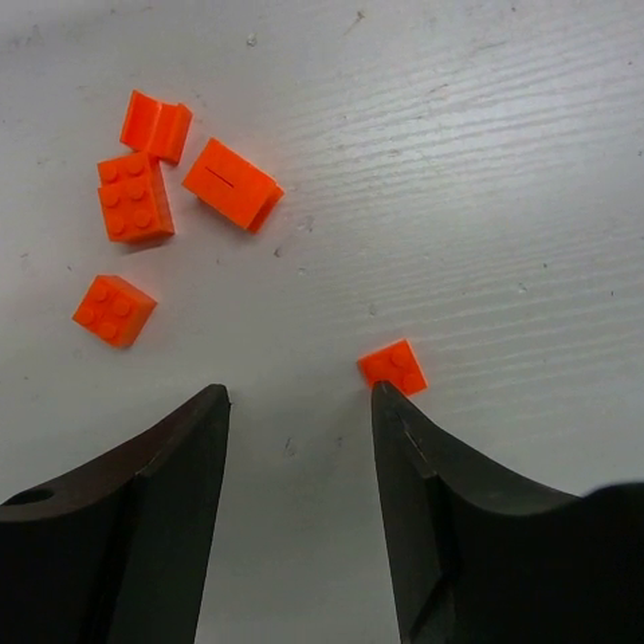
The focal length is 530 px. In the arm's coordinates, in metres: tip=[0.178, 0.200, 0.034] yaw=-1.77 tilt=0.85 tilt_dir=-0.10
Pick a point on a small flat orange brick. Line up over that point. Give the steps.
Small flat orange brick: pixel (393, 365)
Spot straight below the gripper: (307, 385)
Offset right in the image ≈ 0.027 m
Offset up in the image ≈ 0.008 m
Image right, in the arm's axes = (cos(yaw), sin(yaw)) = (cos(-1.77), sin(-1.77)) = (-0.198, -0.980)
Image up, in the arm's axes = (-sin(yaw), cos(yaw)) = (0.980, -0.198)
Move = offset right × image right + offset up × image up = 0.027 × (-0.198, -0.980) + 0.008 × (0.980, -0.198) = (0.002, -0.028) m
Target = tip + move = (0.178, 0.200) + (0.002, -0.028) = (0.180, 0.172) m
Distance to move = √(0.002² + (-0.028)²) = 0.028 m
Lined up to begin with (within 0.02 m)? 0.028 ≥ 0.02, so no
